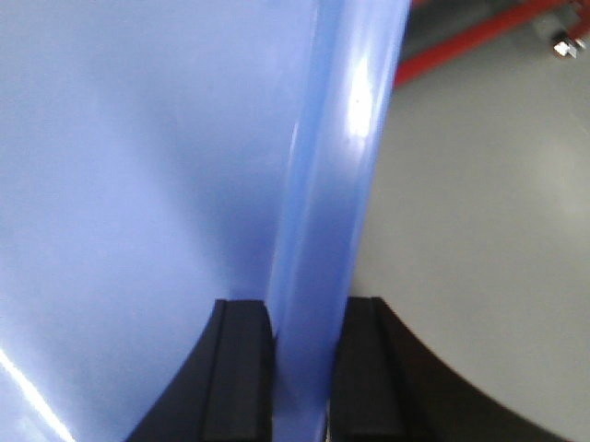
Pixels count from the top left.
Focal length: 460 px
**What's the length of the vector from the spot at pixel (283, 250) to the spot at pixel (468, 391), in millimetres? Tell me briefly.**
Approximately 84 mm.

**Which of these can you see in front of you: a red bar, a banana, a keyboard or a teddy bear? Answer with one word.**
Bar

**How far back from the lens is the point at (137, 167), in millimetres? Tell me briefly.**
Somewhere near 159 mm.

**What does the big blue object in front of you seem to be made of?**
It looks like smooth, glossy plastic.

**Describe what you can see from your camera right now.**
A smooth, shiny blue object fills much of the view, with a rounded edge that runs down between two black gripper fingers at the bottom. Behind it is a blurry, plain grey surface. A red bar and a small shiny metallic part show near the top right.

